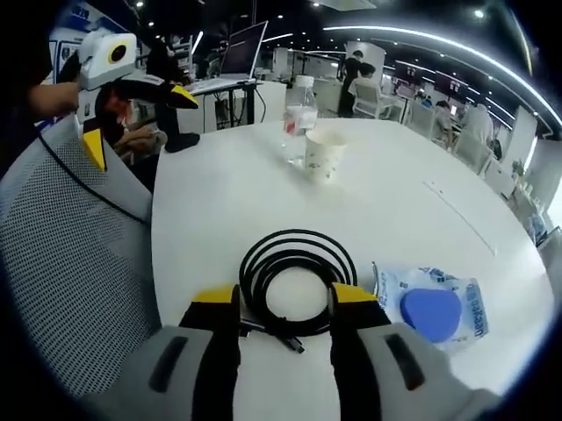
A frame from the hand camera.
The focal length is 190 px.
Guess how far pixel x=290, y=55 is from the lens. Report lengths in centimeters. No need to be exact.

Close to 446 cm.

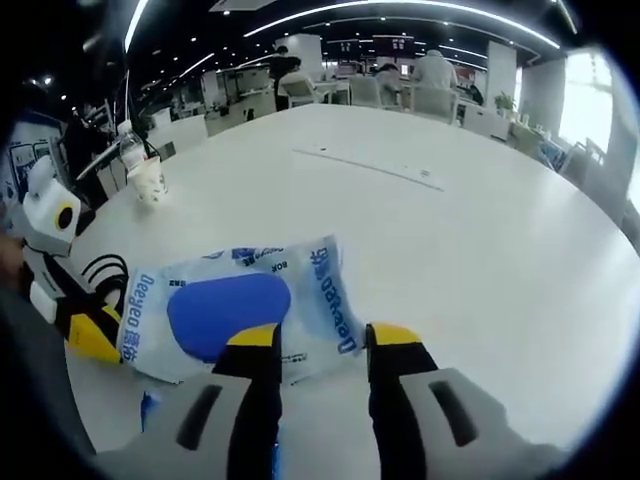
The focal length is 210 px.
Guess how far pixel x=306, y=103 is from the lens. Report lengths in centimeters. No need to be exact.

Close to 244 cm.

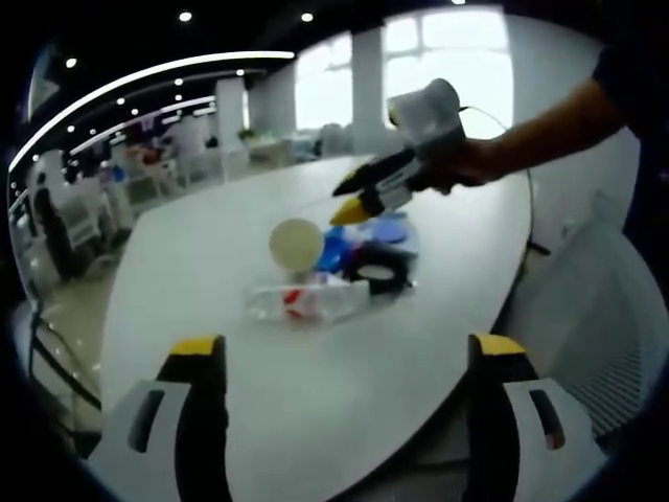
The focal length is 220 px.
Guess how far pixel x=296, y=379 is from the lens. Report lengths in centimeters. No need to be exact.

Close to 22 cm.

